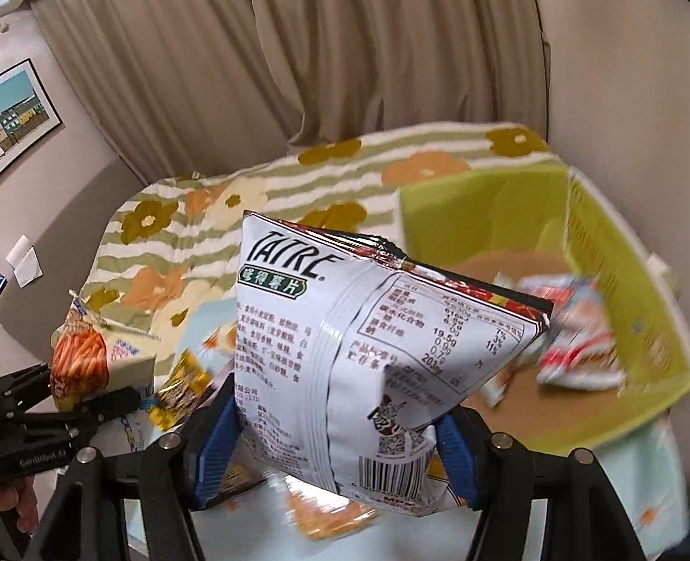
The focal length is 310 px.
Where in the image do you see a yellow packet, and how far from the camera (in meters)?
(183, 385), 0.347 meters

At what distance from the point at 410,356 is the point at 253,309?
50 millimetres

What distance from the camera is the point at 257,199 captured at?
1.11 metres

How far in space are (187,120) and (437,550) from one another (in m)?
1.82

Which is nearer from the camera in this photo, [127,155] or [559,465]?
[559,465]

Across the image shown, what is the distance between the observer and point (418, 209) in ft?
1.19

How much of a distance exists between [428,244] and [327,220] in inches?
21.37

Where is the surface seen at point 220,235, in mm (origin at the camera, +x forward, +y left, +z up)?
(1036, 446, 169)

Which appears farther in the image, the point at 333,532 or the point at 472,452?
the point at 333,532

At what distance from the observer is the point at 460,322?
79 millimetres

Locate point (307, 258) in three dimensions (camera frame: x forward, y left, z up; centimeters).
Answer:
(9.6, 1.2, 0.7)

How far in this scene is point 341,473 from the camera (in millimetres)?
90

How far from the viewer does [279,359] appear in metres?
0.09

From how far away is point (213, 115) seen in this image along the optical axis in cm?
128.7

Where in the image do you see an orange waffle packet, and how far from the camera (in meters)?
(328,515), 0.231 meters

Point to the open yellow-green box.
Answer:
[632,280]

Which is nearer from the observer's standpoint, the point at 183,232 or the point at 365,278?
the point at 365,278

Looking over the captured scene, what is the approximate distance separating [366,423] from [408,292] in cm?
3.9

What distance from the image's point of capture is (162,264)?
3.255 feet

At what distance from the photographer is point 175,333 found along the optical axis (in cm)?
73.4

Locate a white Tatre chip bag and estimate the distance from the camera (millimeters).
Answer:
(373, 355), 76 millimeters
